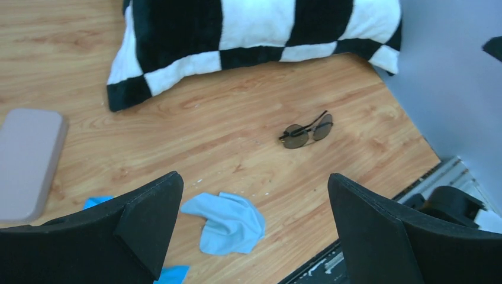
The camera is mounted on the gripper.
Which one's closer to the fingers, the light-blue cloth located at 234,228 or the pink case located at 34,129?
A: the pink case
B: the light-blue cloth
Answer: B
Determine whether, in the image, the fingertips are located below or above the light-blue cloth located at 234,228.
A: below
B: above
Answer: B
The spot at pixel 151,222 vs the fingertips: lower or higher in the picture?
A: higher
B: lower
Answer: B
